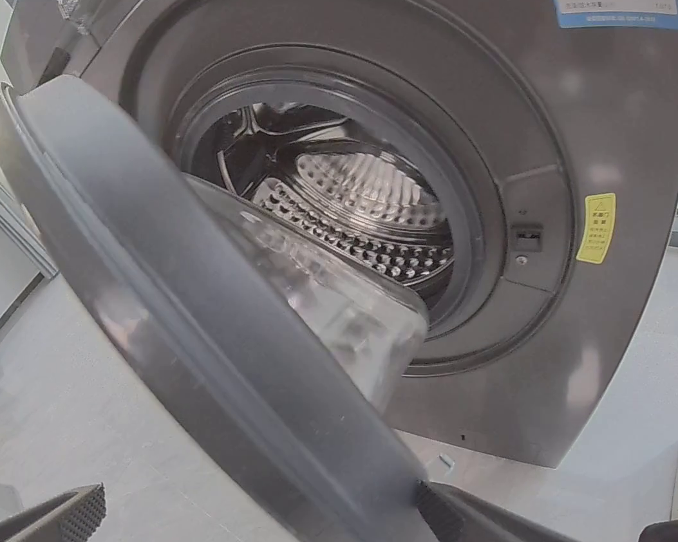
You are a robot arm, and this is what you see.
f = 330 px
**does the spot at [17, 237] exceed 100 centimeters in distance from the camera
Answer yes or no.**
yes

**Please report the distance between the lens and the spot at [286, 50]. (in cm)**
approximately 20.0 centimeters

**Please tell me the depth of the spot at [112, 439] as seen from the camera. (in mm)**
approximately 813 millimeters

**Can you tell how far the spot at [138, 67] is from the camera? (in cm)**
approximately 23.2 centimeters

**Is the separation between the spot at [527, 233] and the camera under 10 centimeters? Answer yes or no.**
no

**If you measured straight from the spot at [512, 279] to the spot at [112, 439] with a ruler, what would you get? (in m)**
approximately 1.136 meters

